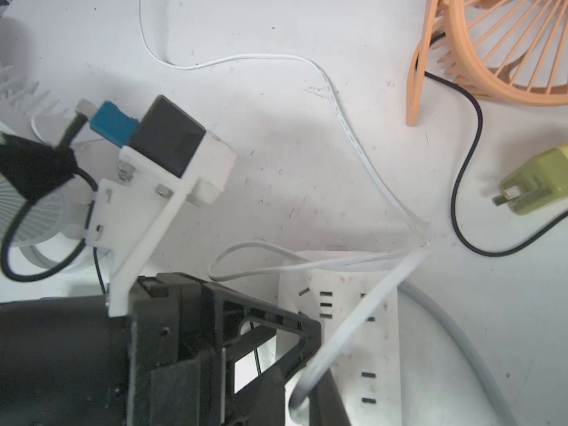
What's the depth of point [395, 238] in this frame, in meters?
Around 0.198 meters.
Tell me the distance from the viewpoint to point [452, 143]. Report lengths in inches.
I'd estimate 8.4 inches.
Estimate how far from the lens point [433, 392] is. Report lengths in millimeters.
172 millimeters.
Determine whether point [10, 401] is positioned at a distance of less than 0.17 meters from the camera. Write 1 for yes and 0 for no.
1
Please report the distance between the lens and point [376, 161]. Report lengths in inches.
Its depth is about 8.5 inches.
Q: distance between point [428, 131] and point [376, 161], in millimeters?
It comes to 45 millimeters.
